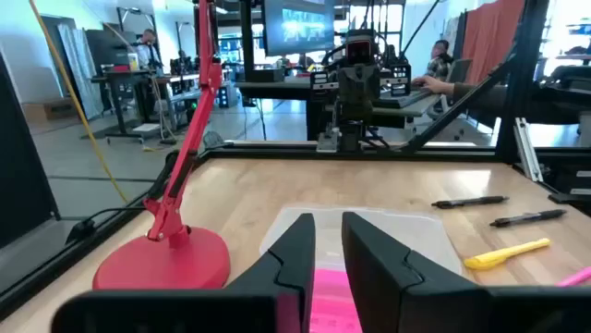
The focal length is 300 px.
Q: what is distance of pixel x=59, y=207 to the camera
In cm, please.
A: 234.1 cm
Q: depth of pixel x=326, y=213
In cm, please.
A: 47.6 cm
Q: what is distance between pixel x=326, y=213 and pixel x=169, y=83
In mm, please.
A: 4090 mm
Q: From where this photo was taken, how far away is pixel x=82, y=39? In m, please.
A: 4.196 m
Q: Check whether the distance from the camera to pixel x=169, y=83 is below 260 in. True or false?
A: true
